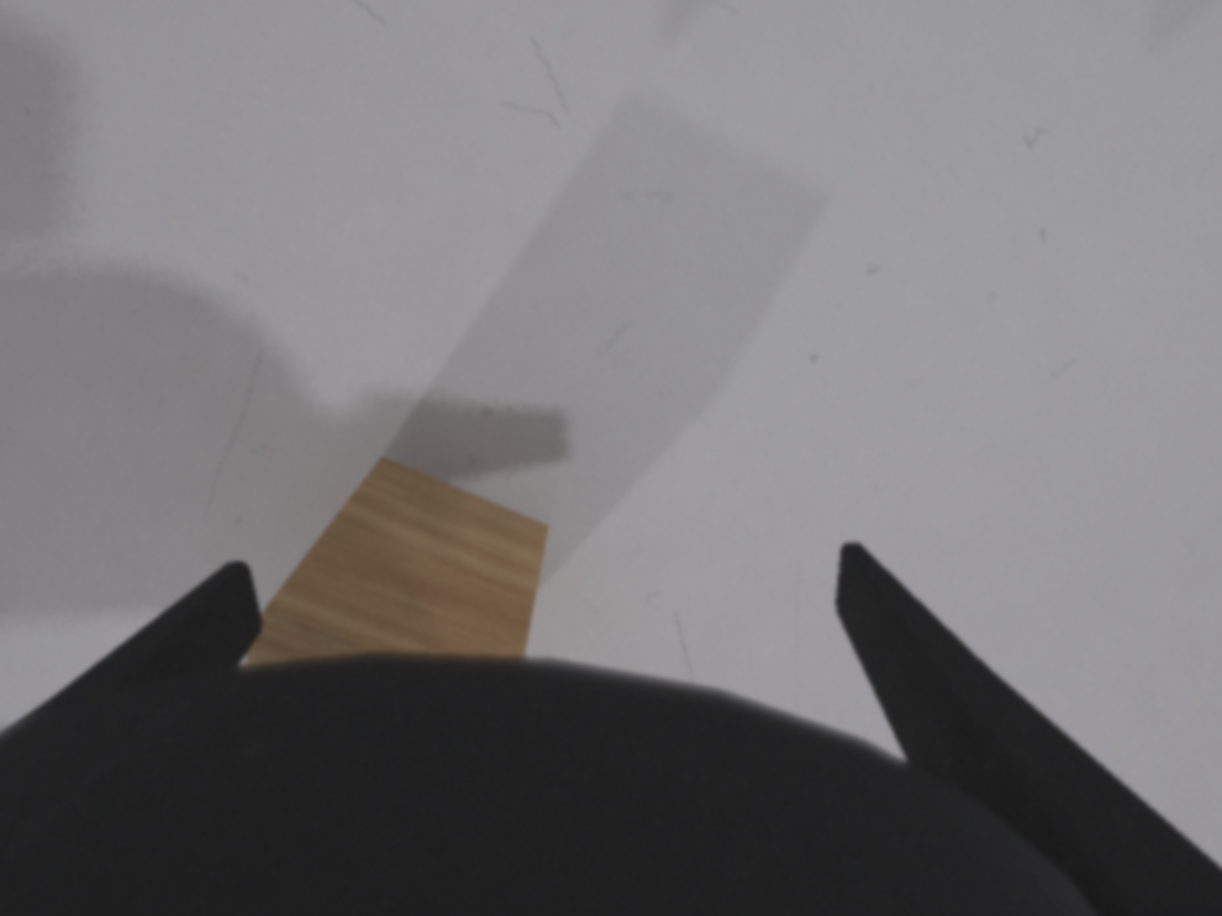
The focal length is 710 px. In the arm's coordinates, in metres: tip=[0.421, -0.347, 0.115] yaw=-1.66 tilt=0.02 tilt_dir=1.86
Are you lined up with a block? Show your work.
Block: pixel (408, 576)
Spot straight below the gripper: (574, 426)
Offset right in the picture ~ -0.030 m
Offset up in the picture ~ -0.015 m
Picture right, in the arm's axes = (cos(yaw), sin(yaw)) = (cos(-1.66), sin(-1.66)) = (-0.089, -0.996)
Picture up, in the arm's axes = (-sin(yaw), cos(yaw)) = (0.996, -0.089)
Move = offset right * picture right + offset up * picture up = -0.030 * (-0.089, -0.996) + (-0.015) * (0.996, -0.089) = (-0.012, 0.031) m
Target = tip + move = (0.421, -0.347) + (-0.012, 0.031) = (0.409, -0.316) m
Length of the move = sqrt((-0.012)**2 + 0.031**2) = 0.033 m
Lined up (within 0.02 m)? 0.033 >= 0.02, so no
